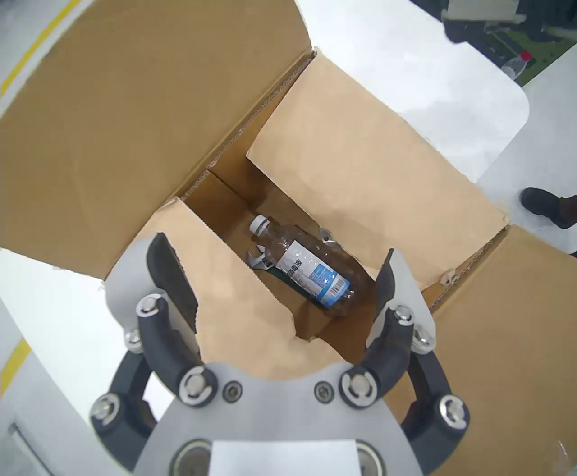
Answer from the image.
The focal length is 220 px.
**Which one is less deep in the scene, the surface at x=389, y=73 or the surface at x=440, y=460? Reply in plain English.**
That's the surface at x=440, y=460.

**Along the viewing direction, how far away is the surface at x=369, y=61? Round it. Reply in plain English.**
It's 35 centimetres away.

**Which is nearer in depth, the surface at x=154, y=363 or the surface at x=442, y=205? Reply in plain English.**
The surface at x=154, y=363, by the look of it.

**I want to know how far the surface at x=88, y=381 is from the camera. Round it. Reply in plain English.**
The camera is 40 centimetres from the surface at x=88, y=381.

**How far from the camera would you say the surface at x=510, y=132 is? Round it. Reply in plain English.**
30 centimetres or so.

